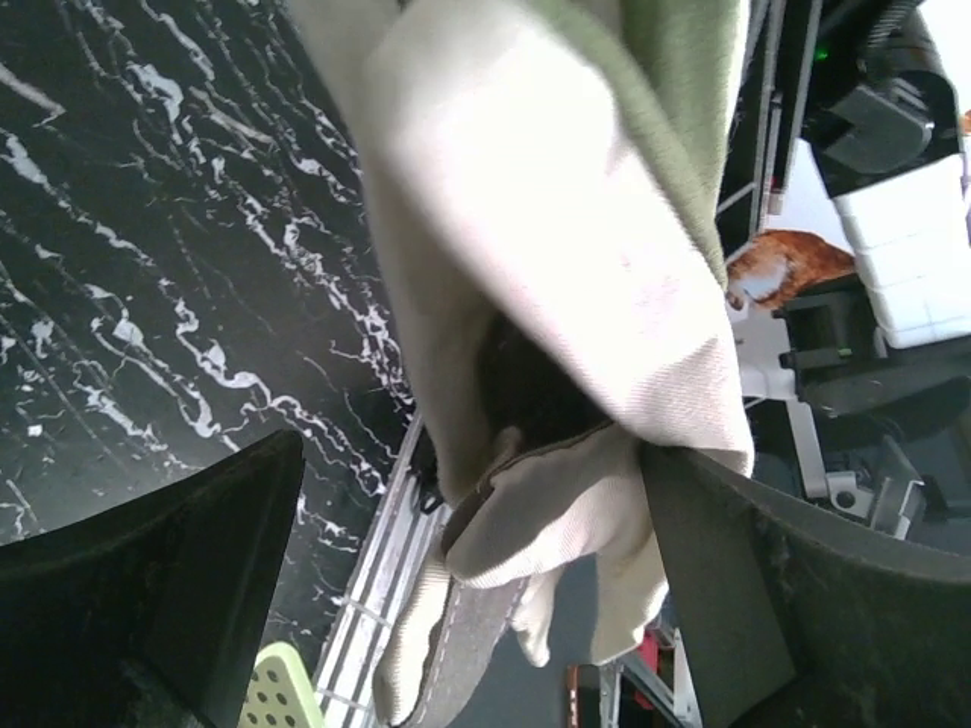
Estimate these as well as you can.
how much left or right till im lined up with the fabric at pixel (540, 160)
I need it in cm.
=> right: 1.1
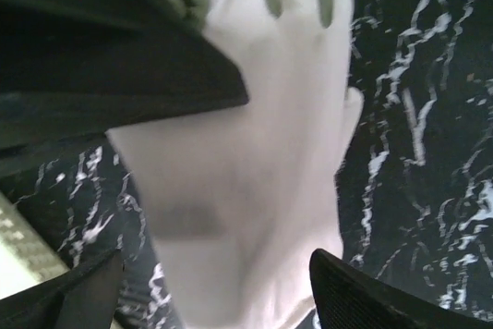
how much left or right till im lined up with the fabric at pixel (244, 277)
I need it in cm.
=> right: 1.1
